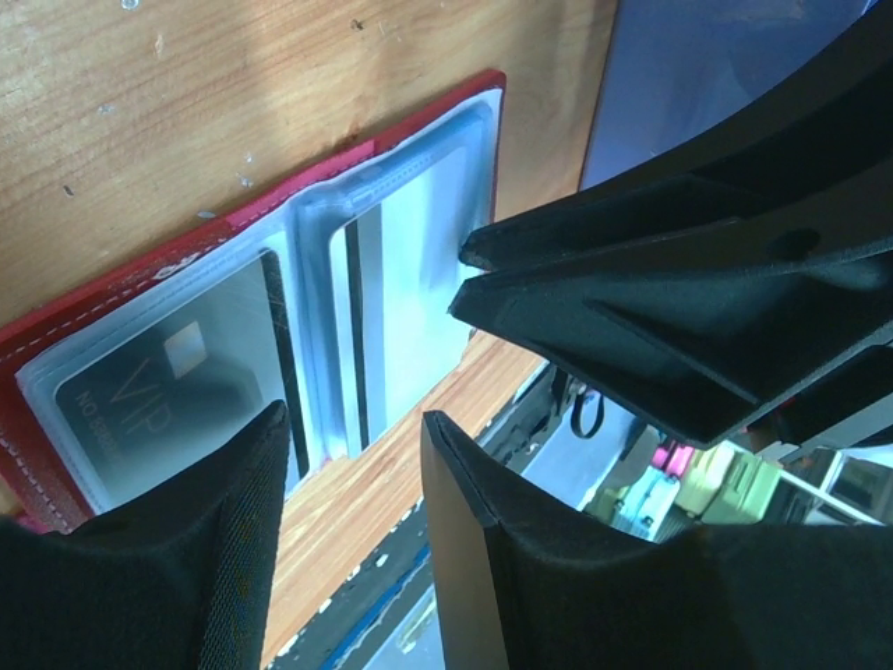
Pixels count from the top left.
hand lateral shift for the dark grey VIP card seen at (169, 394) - 0.039 metres to the left
